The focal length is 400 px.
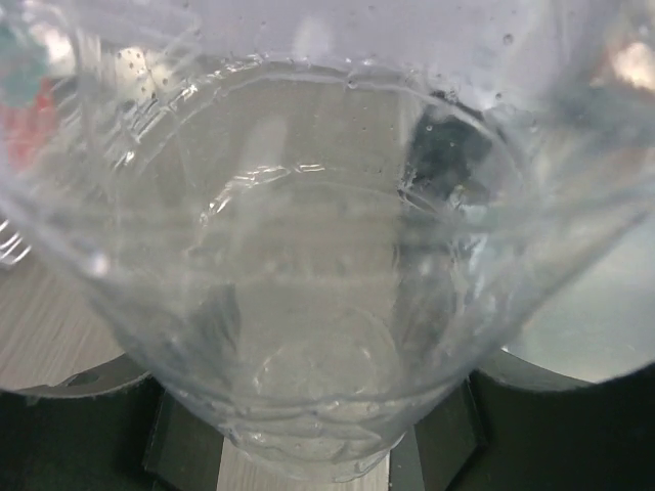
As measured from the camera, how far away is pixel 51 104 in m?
0.497

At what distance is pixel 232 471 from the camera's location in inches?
13.78

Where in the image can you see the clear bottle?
[307,256]

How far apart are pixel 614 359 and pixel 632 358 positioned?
0.64 inches

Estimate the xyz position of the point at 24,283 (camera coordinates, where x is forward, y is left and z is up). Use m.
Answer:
(0.424, 0.325, -0.039)

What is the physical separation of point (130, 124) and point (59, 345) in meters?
0.266

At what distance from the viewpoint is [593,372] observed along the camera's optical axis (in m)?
0.432

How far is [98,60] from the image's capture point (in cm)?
50.6

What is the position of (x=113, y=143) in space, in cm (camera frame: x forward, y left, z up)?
(48.2, 26.0, 12.6)

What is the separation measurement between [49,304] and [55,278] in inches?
1.22

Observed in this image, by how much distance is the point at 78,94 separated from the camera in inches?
19.60

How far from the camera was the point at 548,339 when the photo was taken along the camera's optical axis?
1.506 ft

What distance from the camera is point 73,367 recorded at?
382 millimetres

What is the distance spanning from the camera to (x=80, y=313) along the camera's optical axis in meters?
0.413

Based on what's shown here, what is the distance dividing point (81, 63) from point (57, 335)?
0.341 m
